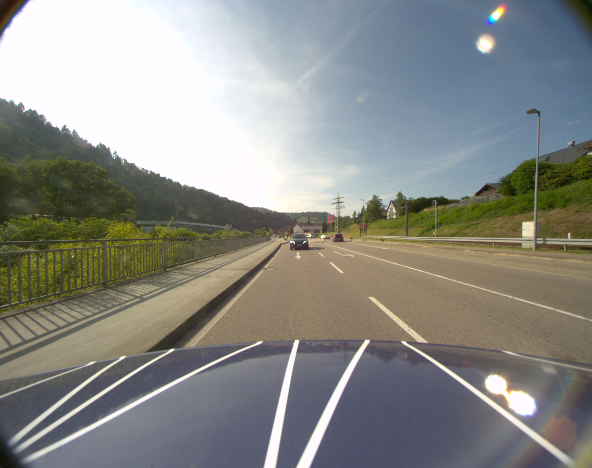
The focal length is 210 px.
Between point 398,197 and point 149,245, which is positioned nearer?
point 149,245

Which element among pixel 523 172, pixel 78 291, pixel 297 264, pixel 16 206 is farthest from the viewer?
pixel 16 206

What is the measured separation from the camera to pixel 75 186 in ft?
219

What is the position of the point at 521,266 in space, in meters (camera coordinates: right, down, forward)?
(9.63, 1.29, 8.90)

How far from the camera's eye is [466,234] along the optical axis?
101 feet

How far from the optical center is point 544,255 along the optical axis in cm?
1119

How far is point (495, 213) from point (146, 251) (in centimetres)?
4124

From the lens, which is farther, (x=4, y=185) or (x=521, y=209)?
(x=4, y=185)

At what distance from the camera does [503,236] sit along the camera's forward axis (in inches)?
973

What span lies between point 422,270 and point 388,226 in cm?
6572

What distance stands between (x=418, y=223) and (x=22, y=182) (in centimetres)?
9622

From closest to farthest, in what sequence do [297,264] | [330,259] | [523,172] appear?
[297,264] < [330,259] < [523,172]

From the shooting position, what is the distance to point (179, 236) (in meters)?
62.5

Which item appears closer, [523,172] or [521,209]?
[521,209]

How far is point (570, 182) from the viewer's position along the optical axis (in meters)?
24.8

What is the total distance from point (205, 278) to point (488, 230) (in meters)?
35.3

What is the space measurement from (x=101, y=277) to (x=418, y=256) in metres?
14.8

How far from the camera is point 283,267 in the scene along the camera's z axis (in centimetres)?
1051

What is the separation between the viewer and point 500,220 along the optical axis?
28.1 meters

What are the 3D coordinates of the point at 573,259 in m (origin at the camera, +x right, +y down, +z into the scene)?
(12.48, 1.05, 9.38)

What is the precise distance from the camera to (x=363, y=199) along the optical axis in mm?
42376

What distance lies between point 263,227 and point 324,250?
26584mm

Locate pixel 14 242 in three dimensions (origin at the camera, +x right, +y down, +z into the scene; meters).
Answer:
(-39.00, 0.81, 28.64)
